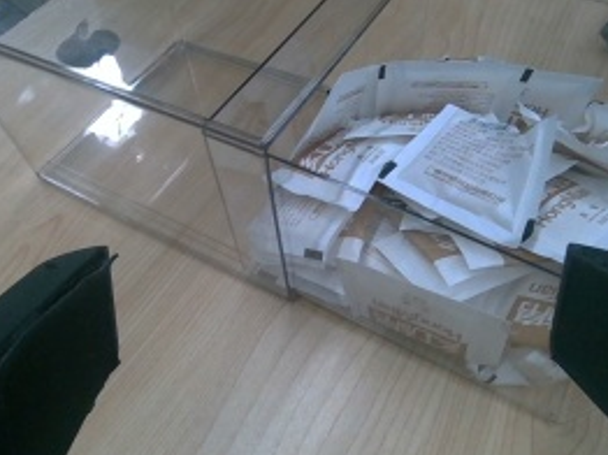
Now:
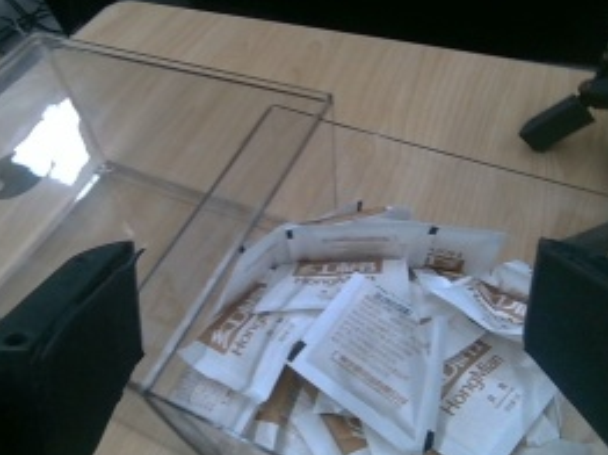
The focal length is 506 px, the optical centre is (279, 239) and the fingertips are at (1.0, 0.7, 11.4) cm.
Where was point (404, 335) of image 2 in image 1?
[501, 148]
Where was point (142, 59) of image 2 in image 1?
out of view
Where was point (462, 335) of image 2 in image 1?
[555, 163]
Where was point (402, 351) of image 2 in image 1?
[499, 161]
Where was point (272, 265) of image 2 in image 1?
[355, 116]
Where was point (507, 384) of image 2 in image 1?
[598, 206]
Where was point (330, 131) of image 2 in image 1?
out of view
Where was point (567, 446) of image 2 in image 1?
out of view
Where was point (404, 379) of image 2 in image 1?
[502, 183]
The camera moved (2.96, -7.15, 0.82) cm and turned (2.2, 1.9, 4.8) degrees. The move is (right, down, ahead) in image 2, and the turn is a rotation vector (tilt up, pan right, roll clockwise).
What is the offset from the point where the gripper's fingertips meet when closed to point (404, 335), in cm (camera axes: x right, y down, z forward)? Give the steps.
Same point in image 1: (501, 148)
Lens distortion: small
Corrected for the turn = (501, 148) rotated by (-2.2, -1.9, -4.8) degrees = (473, 152)
Shift in y = 152 - 335 = -183 px
Pixels from centre = 152 - 239 = -87 px
Depth = (focal length * move down - pixels from centre * move ahead) / shift = (506 * (-7.15) - (-87) * 0.82) / (-183) = (-3617.9 - (-71.34)) / (-183) = -3546.56 / (-183) = 19.4 cm
Right of the camera = (x - centre x) * depth / focal length = (404 - 279) * 19.4 / 506 = 4.8 cm
Down from the camera = (y - centre y) * depth / focal length = (335 - 239) * 19.4 / 506 = 3.7 cm
From the fingertips = (right, down, depth) - fingertips = (4.8, 3.7, 19.4) - (1.0, 0.7, 11.4) = (3.8, 3.0, 8.0) cm
Between the fingers? no
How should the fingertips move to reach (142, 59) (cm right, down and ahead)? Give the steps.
Same point in image 1: out of view, so can't triangulate
Depth by eye: about 26.8 cm
Right of the camera = (x - centre x) * depth / focal length = (142 - 279) * 26.8 / 506 = -7.3 cm
Down from the camera = (y - centre y) * depth / focal length = (59 - 239) * 26.8 / 506 = -9.5 cm
From the fingertips = (right, down, depth) - fingertips = (-7.3, -9.5, 26.8) - (1.0, 0.7, 11.4) = (-8.3, -10.2, 15.4) cm
Between the fingers? no
